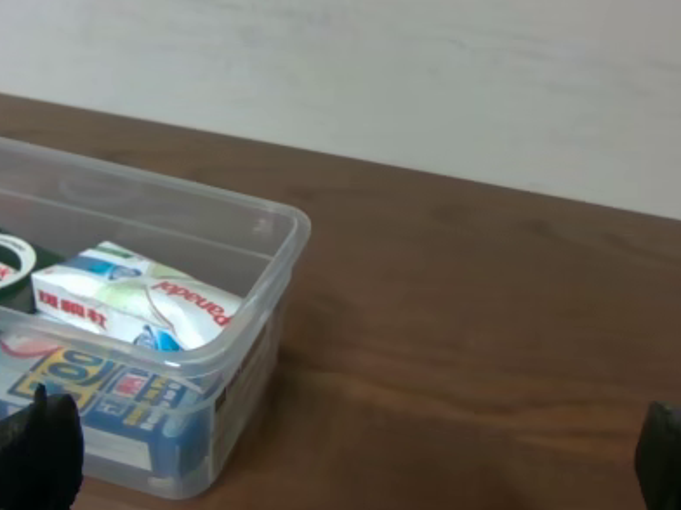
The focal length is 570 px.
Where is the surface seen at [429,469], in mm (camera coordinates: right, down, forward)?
(46, 110, 291)

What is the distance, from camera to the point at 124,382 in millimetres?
220

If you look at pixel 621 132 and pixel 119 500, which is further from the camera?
pixel 621 132

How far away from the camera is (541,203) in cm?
58.0

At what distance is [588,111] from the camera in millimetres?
552

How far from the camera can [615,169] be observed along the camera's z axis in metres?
0.576

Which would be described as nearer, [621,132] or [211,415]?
[211,415]

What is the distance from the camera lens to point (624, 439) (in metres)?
0.320

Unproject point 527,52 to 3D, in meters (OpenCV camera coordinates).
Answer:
(0.182, -0.197, 0.536)

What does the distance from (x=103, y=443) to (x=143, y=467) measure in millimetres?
20

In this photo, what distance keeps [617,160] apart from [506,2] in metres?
0.199

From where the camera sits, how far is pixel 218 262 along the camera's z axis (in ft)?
1.102

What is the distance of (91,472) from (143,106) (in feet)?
1.579

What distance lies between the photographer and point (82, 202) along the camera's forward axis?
344 mm

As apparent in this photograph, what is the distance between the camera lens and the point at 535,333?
39.4cm

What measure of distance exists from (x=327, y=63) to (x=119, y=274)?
0.364 metres

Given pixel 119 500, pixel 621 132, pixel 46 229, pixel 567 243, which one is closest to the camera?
pixel 119 500

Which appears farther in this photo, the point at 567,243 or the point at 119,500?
the point at 567,243

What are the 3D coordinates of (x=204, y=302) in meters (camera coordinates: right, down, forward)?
(-0.068, 0.024, 0.285)

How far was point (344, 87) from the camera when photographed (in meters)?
0.589

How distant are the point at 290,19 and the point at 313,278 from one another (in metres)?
0.295

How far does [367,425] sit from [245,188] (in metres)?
0.293

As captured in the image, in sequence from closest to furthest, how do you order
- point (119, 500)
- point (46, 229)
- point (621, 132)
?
point (119, 500) → point (46, 229) → point (621, 132)
